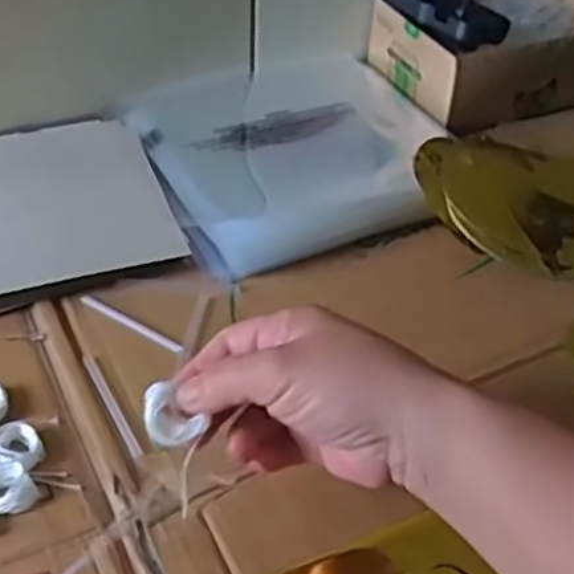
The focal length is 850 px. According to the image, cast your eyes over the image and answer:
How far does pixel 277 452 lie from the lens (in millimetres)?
401

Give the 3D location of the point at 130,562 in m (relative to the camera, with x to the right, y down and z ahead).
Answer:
(-0.077, 0.136, 0.416)

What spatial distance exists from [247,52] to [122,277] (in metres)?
0.27

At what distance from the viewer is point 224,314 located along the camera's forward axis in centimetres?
54.8

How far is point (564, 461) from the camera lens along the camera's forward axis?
316mm

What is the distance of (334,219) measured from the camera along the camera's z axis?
590 millimetres

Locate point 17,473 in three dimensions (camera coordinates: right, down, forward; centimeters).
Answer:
(-14.1, 9.8, 44.0)

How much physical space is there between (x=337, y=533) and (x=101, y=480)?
0.420 feet

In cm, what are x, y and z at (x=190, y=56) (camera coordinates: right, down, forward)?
(-8.4, -20.1, 73.9)

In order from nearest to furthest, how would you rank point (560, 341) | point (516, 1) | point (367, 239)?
point (560, 341) < point (367, 239) < point (516, 1)

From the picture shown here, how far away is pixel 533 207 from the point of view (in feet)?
2.02

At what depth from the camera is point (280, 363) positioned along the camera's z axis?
346 mm

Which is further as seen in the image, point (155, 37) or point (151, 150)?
point (155, 37)

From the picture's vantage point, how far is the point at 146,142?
658 mm

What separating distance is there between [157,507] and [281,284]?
7.33 inches

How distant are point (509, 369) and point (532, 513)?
0.22m

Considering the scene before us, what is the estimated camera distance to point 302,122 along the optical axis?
0.69 metres

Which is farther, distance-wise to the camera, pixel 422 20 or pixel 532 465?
pixel 422 20

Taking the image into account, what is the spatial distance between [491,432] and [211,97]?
49.2 cm

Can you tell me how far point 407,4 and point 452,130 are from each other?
0.11 m

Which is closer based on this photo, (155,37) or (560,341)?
(560,341)

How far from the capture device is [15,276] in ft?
1.83

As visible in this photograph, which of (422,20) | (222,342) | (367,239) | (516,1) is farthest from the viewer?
(516,1)
